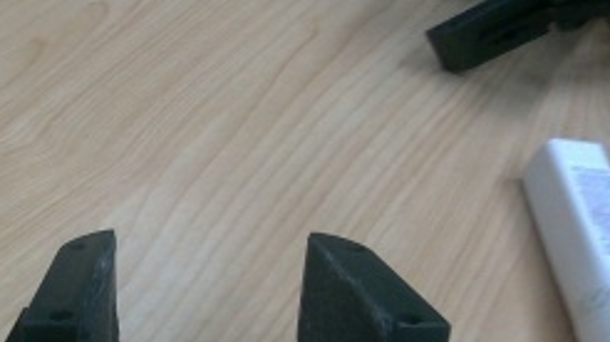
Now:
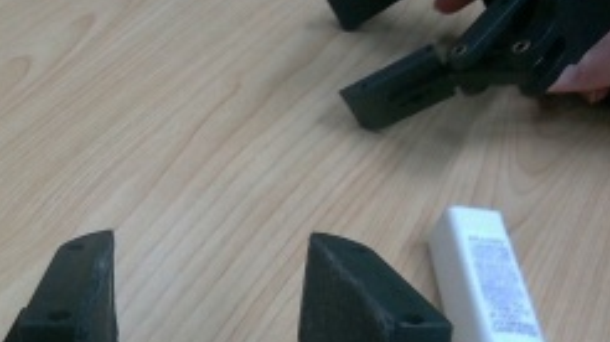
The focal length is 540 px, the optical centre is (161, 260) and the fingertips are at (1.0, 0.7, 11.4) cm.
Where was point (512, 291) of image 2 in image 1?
out of view
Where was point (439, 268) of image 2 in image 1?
[536, 202]
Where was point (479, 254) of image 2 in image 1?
[584, 183]
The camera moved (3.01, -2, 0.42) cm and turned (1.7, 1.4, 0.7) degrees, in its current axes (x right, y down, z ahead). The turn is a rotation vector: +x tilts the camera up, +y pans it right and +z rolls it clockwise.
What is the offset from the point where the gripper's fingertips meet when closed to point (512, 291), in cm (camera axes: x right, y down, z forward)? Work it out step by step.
Match in image 1: out of view, so can't triangulate
Depth ≈ 16.6 cm
Right of the camera = (x - centre x) * depth / focal length = (512 - 161) * 16.6 / 540 = 10.8 cm
Down from the camera = (y - centre y) * depth / focal length = (291 - 260) * 16.6 / 540 = 1.0 cm
From the fingertips = (right, down, depth) - fingertips = (10.8, 1.0, 16.6) - (1.0, 0.7, 11.4) = (9.8, 0.3, 5.2) cm
Would the fingertips close on that exact spot? no
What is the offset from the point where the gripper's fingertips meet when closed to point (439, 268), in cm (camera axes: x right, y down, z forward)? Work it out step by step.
Match in image 1: (536, 202)
Lens distortion: small
Without the rotation = (536, 202) rotated by (-1.7, -1.4, -0.7) degrees = (515, 215)
Shift in x = 515 - 439 = 76 px
Pixels from centre = 515 - 161 = 354 px
Depth = (focal length * move right - pixels from centre * move ahead) / shift = (540 * 3.01 - 354 * 0.42) / 76 = (1625.4 - 148.68) / 76 = 1476.72 / 76 = 19.4 cm
Right of the camera = (x - centre x) * depth / focal length = (439 - 161) * 19.4 / 540 = 10.0 cm
Down from the camera = (y - centre y) * depth / focal length = (268 - 260) * 19.4 / 540 = 0.3 cm
From the fingertips = (right, down, depth) - fingertips = (10.0, 0.3, 19.4) - (1.0, 0.7, 11.4) = (9.0, -0.4, 8.0) cm
Would the fingertips close on that exact spot? no
